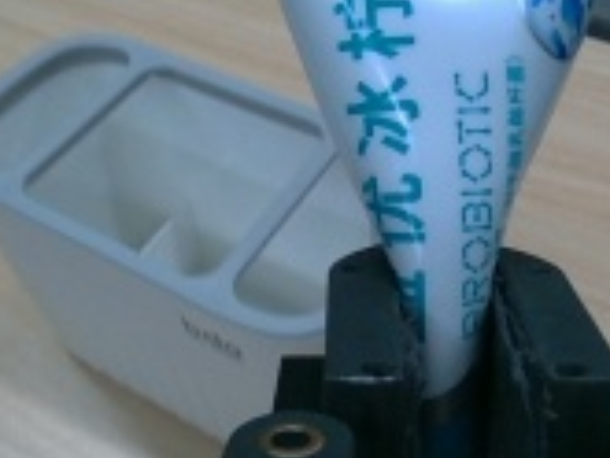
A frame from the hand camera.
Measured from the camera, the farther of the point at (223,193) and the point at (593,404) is the point at (223,193).
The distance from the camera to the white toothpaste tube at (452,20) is 8 cm.
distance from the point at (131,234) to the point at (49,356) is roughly 6 cm
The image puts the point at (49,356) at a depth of 34 cm.
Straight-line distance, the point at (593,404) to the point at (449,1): 4 cm.
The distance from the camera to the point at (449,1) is 8 cm.
